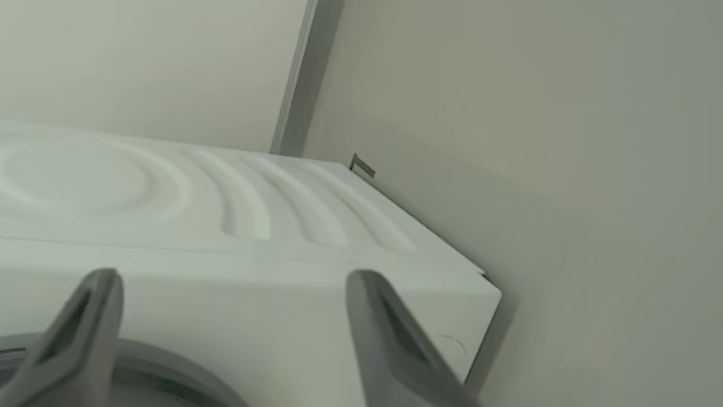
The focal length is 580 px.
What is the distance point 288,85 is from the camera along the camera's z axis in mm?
995

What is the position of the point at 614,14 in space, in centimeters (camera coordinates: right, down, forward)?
(20.3, -15.6, 55.1)

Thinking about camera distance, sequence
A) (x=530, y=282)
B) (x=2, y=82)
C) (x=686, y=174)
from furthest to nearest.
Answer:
(x=2, y=82) > (x=530, y=282) > (x=686, y=174)

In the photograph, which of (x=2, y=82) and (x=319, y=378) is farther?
(x=2, y=82)

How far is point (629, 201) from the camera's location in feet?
1.691

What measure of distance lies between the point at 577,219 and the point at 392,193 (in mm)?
294

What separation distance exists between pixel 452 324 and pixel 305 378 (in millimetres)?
146

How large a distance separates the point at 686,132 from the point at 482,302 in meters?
0.208

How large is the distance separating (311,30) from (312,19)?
0.044m

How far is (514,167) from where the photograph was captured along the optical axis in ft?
2.069

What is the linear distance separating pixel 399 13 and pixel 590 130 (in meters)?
0.387

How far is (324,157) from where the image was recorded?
1007 millimetres

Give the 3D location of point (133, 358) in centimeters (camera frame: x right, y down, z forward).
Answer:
(-17.3, 12.0, 41.9)

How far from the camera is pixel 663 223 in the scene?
0.488m

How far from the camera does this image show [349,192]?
769 millimetres

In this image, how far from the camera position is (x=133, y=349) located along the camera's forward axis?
426 millimetres

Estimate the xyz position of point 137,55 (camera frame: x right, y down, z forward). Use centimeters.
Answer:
(-34.4, -23.4, 86.5)

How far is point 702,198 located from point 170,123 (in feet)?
2.362

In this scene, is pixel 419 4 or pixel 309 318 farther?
pixel 419 4

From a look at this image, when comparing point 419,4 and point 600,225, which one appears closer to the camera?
point 600,225

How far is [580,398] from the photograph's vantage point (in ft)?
1.735

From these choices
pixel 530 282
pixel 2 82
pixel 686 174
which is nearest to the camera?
pixel 686 174

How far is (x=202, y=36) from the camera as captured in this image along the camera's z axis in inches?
35.50
